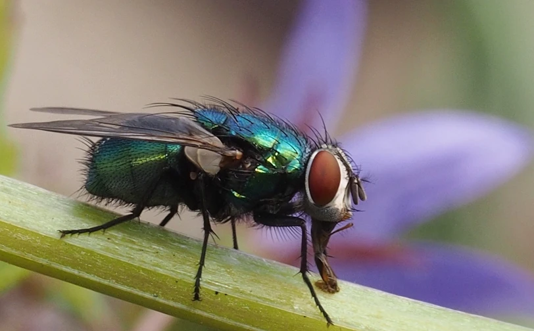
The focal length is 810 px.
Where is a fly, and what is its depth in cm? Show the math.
Pixel: (218, 171)
Edges: (13, 124), (365, 198)
Apparent span = sqrt((365 - 13)^2 + (198 - 124)^2) = 360 px
Real span ≈ 1.2 cm
Depth = focal length * real span / apparent span = 810 * 1.2 / 360 = 2.7 cm
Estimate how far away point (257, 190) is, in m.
0.027
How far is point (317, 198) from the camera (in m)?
0.025
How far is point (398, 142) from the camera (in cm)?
3.3
